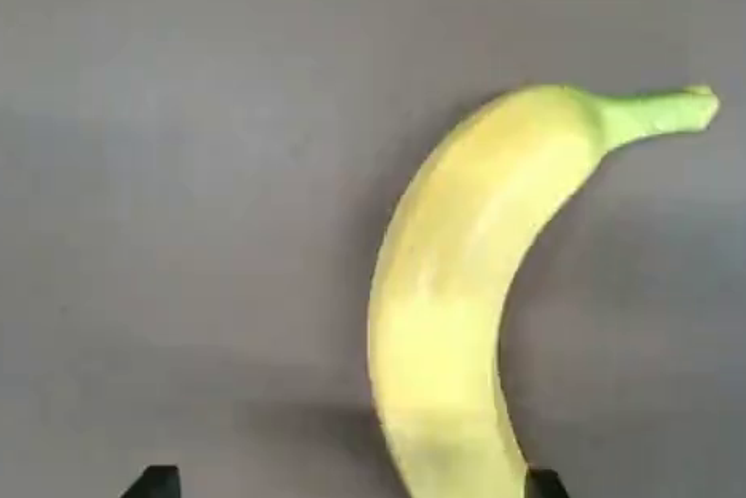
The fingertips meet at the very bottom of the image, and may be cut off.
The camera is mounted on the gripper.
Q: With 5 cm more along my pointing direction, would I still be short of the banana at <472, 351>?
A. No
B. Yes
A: A.
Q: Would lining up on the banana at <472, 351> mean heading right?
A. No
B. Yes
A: B.
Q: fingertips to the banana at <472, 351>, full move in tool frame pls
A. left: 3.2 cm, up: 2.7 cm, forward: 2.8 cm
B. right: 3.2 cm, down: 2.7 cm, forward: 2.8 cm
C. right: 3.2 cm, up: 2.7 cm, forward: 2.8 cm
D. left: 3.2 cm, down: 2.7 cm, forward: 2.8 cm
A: C.
